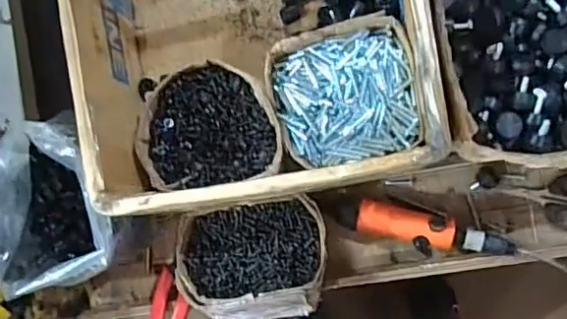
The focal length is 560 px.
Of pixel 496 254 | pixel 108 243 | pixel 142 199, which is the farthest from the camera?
pixel 496 254

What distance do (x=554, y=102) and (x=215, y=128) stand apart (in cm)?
36.6

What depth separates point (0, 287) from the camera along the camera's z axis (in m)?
0.587

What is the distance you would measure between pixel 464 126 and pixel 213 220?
31.2 centimetres

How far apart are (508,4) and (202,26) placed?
358mm

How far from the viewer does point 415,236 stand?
68.3 centimetres

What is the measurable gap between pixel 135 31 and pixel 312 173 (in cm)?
33.7

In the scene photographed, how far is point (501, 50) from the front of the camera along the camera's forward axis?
1.942ft

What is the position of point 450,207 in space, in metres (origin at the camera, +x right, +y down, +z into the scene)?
(0.209, 0.060, 0.706)

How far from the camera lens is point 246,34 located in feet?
2.318

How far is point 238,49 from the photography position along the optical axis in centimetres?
70.6

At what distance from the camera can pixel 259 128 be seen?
627 mm

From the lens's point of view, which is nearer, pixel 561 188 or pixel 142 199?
pixel 142 199

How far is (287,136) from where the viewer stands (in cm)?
61.9

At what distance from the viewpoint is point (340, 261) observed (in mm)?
714

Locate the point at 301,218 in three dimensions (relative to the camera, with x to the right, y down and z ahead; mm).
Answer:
(21, 70, 668)

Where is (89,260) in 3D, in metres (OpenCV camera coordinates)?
(-0.206, 0.107, 0.588)

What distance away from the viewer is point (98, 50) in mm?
604

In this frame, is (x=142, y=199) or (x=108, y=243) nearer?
(x=142, y=199)

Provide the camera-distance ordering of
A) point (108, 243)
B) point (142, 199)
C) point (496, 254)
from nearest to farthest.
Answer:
point (142, 199)
point (108, 243)
point (496, 254)

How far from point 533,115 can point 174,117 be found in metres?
0.392

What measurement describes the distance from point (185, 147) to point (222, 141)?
4.5 centimetres

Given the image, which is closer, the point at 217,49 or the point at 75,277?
the point at 75,277
